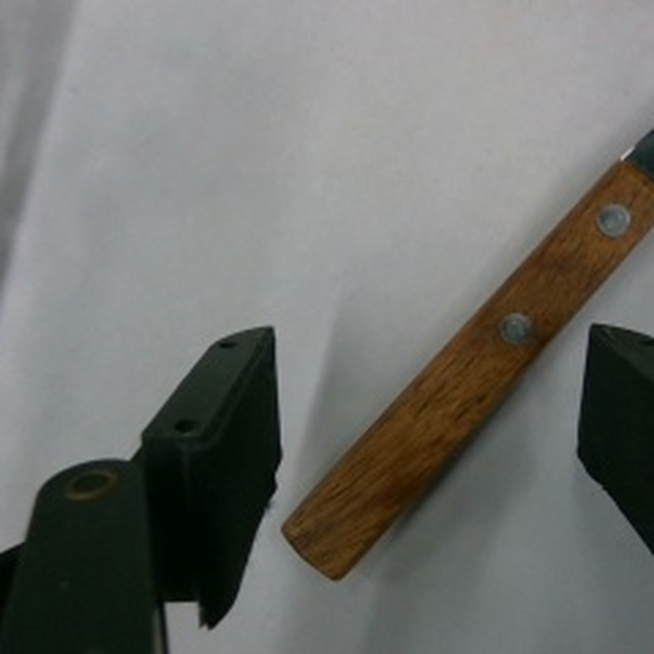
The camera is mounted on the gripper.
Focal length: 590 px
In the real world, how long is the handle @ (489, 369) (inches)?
3.8 inches

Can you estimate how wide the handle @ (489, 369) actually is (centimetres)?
1.4 centimetres

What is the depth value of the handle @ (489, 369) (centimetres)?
11.2 centimetres

